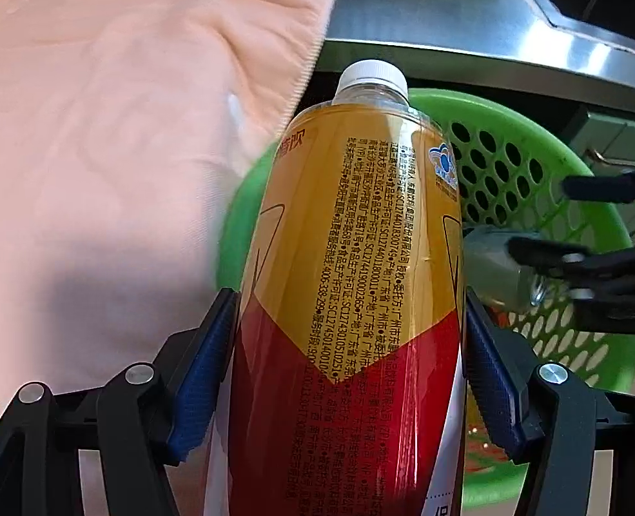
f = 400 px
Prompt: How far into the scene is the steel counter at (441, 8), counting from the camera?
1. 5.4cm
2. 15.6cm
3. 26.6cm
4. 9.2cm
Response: 3. 26.6cm

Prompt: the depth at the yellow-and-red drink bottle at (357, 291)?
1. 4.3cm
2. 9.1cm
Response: 2. 9.1cm

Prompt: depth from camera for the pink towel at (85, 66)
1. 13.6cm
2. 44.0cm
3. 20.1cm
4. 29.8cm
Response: 3. 20.1cm

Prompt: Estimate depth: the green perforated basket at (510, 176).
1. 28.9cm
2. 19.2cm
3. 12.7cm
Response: 1. 28.9cm

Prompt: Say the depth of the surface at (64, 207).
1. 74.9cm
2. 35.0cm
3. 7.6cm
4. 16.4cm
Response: 4. 16.4cm

